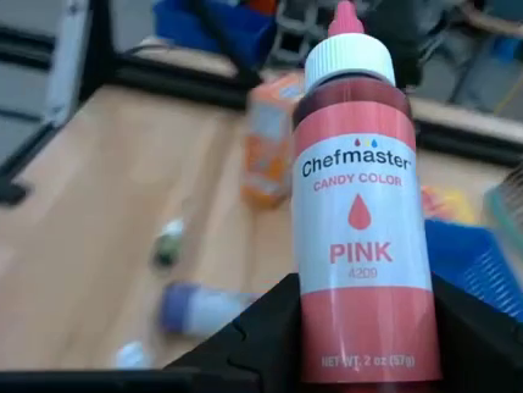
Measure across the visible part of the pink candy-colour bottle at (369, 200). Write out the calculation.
True size ≈ 3.1 cm
Edges: (293, 205), (420, 198)
Size in pixels = √((420 − 293)² + (205 − 198)²) = 127 px
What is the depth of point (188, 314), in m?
0.275
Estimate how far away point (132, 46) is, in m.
0.575
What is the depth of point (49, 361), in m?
0.257
